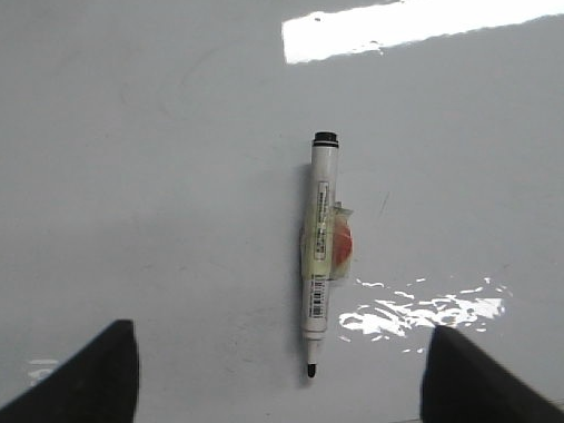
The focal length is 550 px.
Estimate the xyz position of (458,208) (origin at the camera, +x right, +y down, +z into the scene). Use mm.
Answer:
(108, -2, 334)

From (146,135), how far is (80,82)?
2.14 inches

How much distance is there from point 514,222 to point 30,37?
32.4cm

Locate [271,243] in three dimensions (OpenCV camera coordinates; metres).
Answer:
(-0.006, 0.019, 0.333)

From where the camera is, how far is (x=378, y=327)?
325mm

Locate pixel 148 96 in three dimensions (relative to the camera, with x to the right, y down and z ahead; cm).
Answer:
(-8.4, -7.3, 34.6)

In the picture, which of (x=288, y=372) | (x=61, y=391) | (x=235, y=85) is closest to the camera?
(x=61, y=391)

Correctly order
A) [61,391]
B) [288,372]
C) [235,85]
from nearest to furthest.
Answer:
[61,391]
[288,372]
[235,85]

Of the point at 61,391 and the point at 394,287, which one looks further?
the point at 394,287

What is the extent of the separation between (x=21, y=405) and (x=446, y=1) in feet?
1.143

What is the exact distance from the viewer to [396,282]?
329 mm

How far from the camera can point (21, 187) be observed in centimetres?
33.8

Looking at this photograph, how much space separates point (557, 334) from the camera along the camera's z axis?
0.325 metres

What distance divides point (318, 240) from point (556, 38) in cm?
20.2

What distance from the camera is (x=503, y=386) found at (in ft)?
0.292

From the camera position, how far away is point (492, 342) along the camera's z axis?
1.064 ft

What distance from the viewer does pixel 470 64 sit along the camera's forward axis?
0.347 metres

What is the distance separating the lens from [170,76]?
0.348 meters

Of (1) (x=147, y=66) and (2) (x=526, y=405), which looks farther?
(1) (x=147, y=66)

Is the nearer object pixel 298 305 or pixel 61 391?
pixel 61 391

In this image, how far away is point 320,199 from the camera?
310 millimetres

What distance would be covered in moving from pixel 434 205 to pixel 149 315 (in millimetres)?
184

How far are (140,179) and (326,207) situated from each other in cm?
11.7
